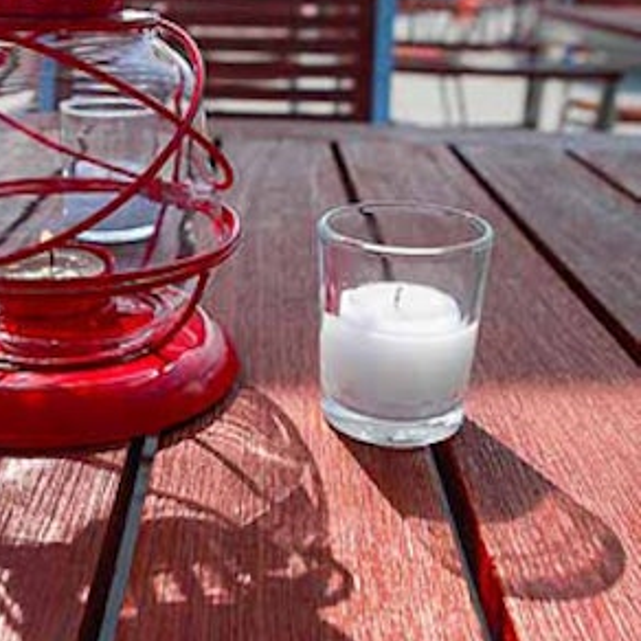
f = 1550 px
i need the depth for the clear glass candle holder located at 400,319
Roughly is fine.
0.43 metres
So how far away from us is the white candle located at 396,352 in this picture? Roughly is fine.
0.42 metres
If I'm looking through this camera, how far away is point 225,525? Roughly is fine.
0.38 metres
